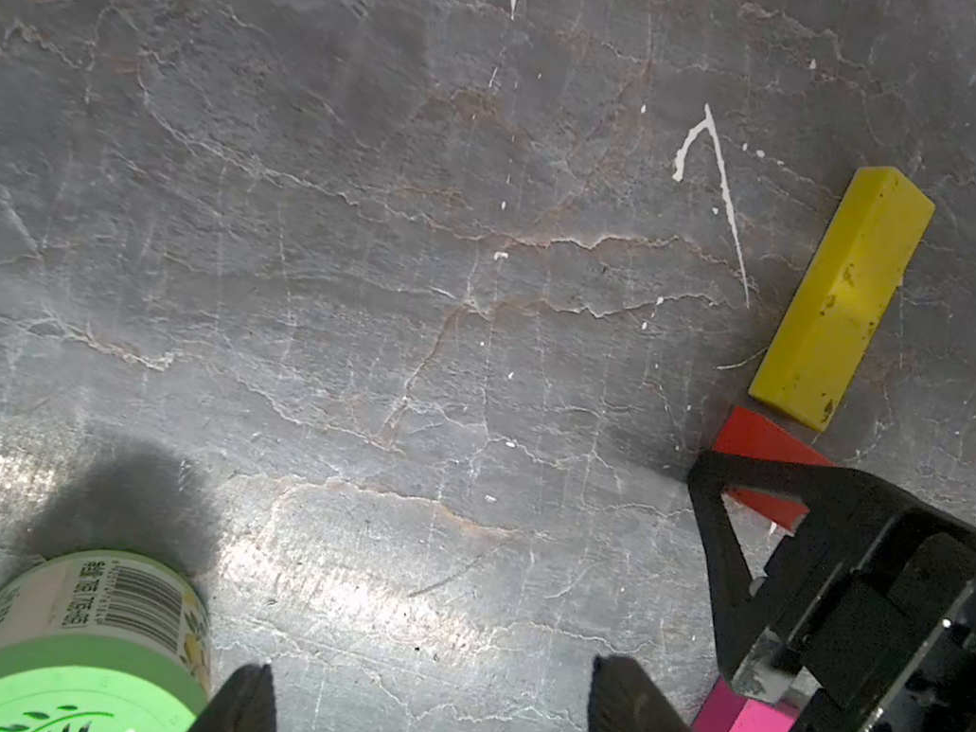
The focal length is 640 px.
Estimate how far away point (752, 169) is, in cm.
22.1
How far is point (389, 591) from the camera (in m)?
0.206
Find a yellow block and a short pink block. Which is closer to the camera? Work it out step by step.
Yellow block: pixel (875, 234), depth ≈ 22.6 cm
Short pink block: pixel (742, 727), depth ≈ 25.1 cm
Comparison: 22.6 < 25.1
Closer: yellow block
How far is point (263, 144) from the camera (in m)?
0.169
